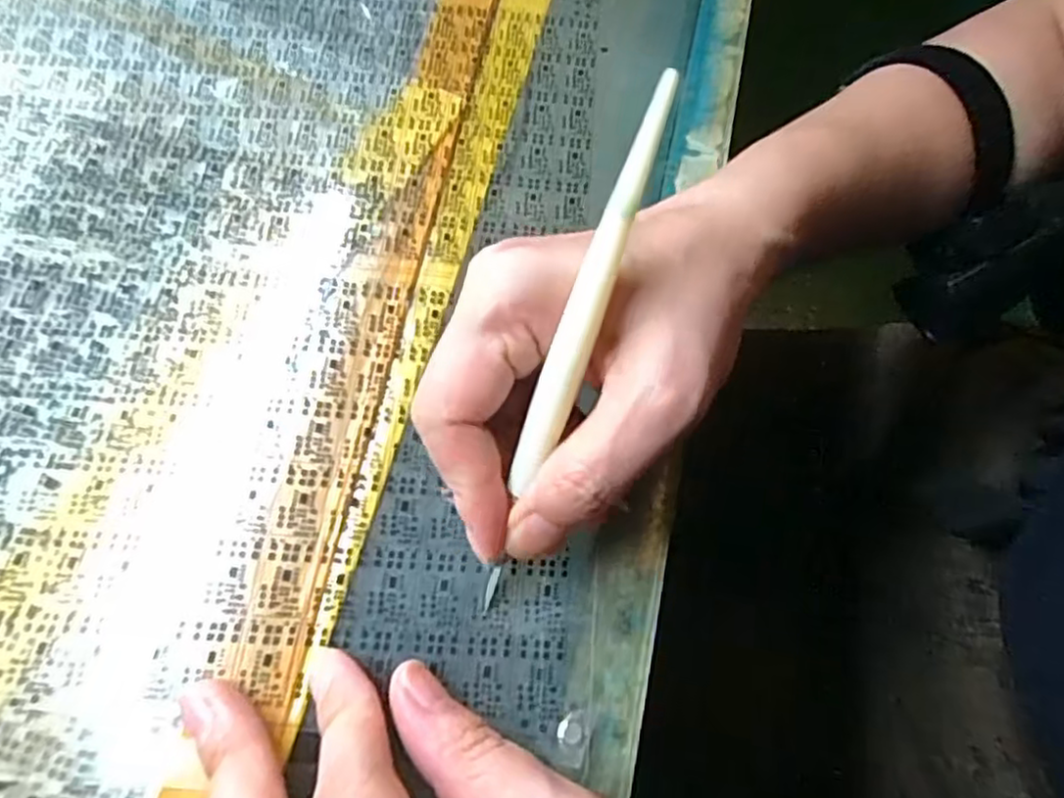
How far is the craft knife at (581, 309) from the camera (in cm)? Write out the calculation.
Edges: (674, 68), (519, 498)
Real span across the line of sight ≈ 11.8 cm
Span in the image = √((674 − 519)² + (498 − 68)²) = 457 px
Focal length ≈ 690 px
Depth = focal length × real span ÷ span in the image = 690 × 11.8 ÷ 457 = 17.8 cm
